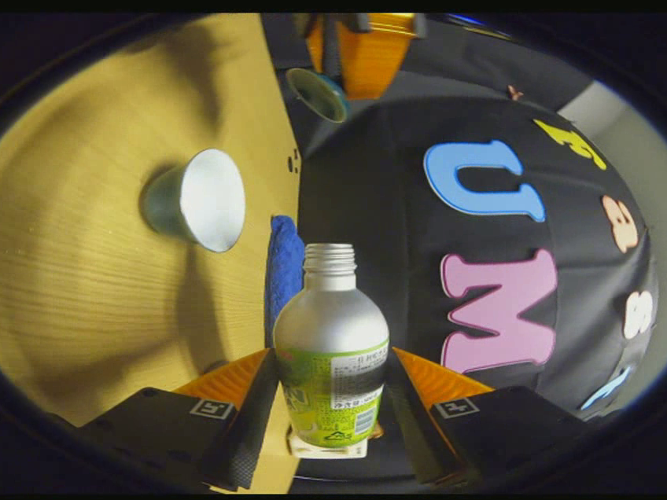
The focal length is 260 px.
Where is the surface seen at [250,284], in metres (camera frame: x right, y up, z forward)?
(-0.115, -0.053, 0.331)

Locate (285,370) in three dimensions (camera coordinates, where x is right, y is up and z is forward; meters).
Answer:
(-0.028, -0.078, 0.127)

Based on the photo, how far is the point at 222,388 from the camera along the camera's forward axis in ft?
0.303

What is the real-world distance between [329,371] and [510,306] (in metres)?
0.527

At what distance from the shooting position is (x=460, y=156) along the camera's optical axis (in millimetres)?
541

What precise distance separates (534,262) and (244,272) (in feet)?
2.003

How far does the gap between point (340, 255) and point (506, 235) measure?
0.544m

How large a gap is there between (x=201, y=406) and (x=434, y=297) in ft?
1.711

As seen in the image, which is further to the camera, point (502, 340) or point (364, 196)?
point (364, 196)

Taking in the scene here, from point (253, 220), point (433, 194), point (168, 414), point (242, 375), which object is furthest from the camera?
point (433, 194)

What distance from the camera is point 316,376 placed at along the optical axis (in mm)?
119

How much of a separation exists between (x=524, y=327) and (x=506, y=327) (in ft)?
0.165

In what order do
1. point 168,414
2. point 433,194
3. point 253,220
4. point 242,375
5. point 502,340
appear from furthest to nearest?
point 433,194 > point 502,340 > point 253,220 > point 242,375 > point 168,414

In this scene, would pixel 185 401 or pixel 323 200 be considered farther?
pixel 323 200

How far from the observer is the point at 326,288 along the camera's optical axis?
0.130 m

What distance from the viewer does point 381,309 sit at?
543 millimetres

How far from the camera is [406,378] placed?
10.8 centimetres

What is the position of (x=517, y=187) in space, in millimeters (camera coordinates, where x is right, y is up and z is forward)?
(469, 187, 496)

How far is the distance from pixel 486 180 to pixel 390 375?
590mm

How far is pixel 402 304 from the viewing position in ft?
1.738

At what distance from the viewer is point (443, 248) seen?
0.529 metres

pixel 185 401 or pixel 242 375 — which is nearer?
pixel 185 401

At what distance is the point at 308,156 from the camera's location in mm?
625
